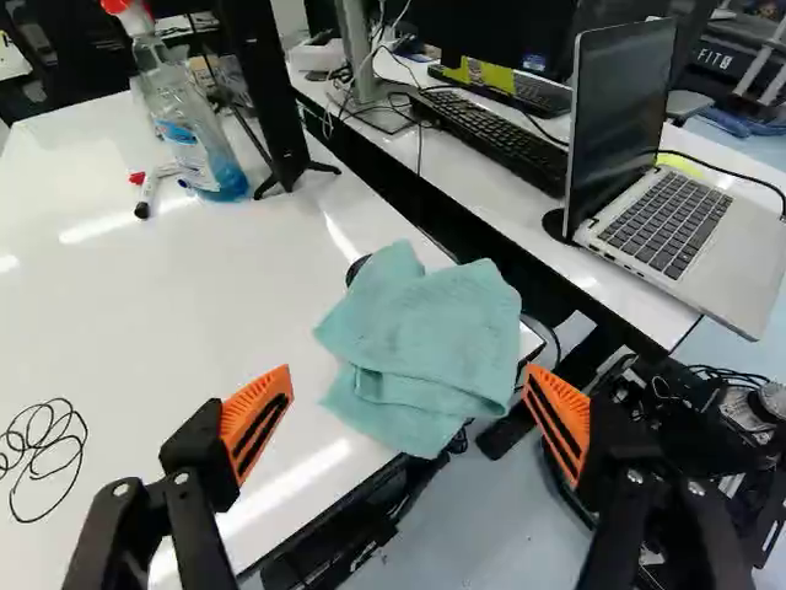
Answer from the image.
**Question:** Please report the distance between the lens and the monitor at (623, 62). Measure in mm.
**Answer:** Approximately 344 mm.

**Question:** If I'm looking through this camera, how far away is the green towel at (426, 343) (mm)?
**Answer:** The depth is 267 mm.

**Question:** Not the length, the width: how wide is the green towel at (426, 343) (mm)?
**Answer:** Close to 216 mm.

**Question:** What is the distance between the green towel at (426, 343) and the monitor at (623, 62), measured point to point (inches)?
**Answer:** 16.4 in or so.

